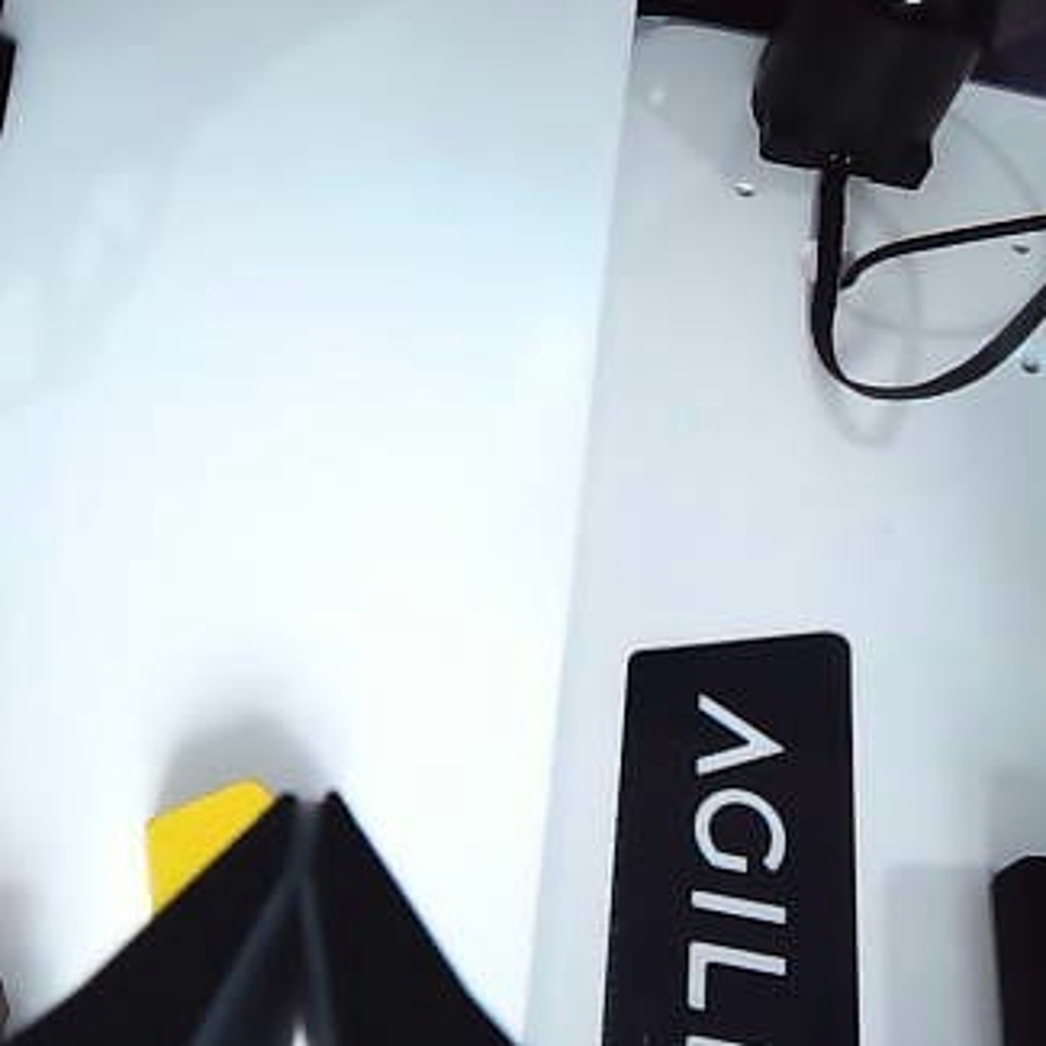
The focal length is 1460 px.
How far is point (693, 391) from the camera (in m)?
0.587
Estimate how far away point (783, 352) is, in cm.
60.6
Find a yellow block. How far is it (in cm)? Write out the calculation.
Pixel: (191, 835)
Edge pixels: (149, 872), (248, 780)
Apparent size = √((248 - 149)² + (872 - 780)²) = 135 px
Physical size ≈ 3.5 cm
Distance = focal length × physical size / apparent size = 1460 × 3.5 / 135 = 37.9 cm
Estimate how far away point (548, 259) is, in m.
0.522
